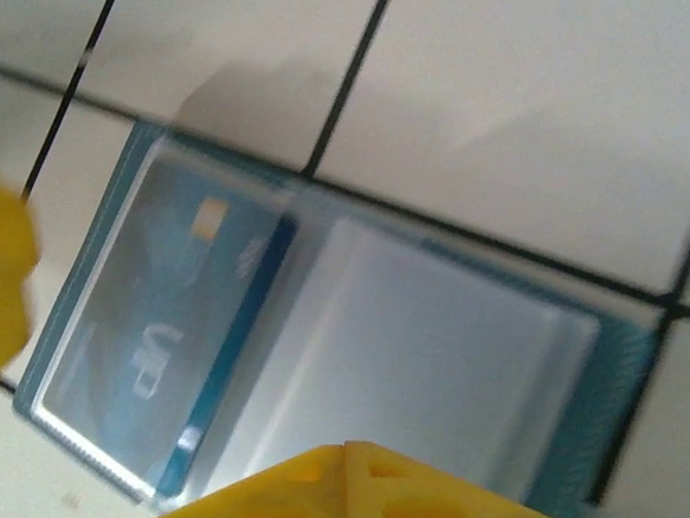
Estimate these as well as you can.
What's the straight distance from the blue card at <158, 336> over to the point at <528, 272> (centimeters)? 10.3
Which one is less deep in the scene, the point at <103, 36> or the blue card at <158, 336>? blue card at <158, 336>
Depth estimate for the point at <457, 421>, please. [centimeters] 12.9
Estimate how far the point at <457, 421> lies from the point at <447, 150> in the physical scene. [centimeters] 7.1
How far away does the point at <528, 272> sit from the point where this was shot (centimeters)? 13.9
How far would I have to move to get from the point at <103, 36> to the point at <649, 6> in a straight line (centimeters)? 17.2
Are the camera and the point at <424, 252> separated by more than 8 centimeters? yes
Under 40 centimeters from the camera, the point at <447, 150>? yes
